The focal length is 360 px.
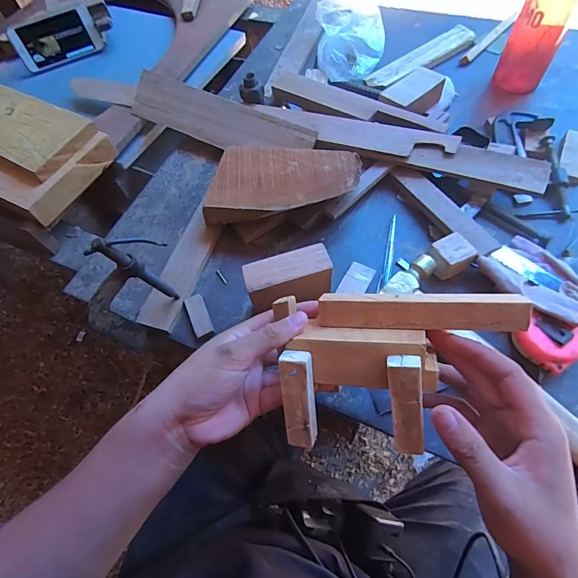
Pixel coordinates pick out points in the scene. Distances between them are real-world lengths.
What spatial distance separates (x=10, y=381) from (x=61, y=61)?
0.884m

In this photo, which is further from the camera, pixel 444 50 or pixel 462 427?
pixel 444 50

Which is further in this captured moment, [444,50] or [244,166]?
[444,50]

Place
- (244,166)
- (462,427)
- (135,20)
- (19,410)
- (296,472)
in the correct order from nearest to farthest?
(462,427), (244,166), (296,472), (135,20), (19,410)

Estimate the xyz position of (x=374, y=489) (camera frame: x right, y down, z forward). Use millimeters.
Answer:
(230, 540, 968)

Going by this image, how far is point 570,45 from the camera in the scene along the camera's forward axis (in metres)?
0.620

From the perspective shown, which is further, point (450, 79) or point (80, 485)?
point (450, 79)

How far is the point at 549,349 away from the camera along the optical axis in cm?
36.4

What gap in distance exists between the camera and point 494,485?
0.217 meters

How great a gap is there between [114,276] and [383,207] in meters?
0.352

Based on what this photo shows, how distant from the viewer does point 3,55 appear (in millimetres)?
751

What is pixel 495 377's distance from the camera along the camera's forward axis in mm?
255

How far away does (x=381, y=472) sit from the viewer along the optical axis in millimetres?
977

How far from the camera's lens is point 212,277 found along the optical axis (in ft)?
1.574

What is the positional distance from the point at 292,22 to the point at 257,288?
650 mm

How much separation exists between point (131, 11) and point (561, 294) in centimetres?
100.4

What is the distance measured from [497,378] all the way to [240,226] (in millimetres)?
353

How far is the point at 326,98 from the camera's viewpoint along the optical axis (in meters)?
0.559

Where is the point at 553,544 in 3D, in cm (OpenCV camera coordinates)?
(15.8, 15.3, 21.5)

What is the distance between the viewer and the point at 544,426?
0.231 m

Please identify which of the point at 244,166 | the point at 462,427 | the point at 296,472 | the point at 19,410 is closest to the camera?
the point at 462,427

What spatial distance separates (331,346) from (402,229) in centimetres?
27.1

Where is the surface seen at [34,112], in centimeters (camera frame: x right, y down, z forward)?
(-37.3, -25.9, 52.7)
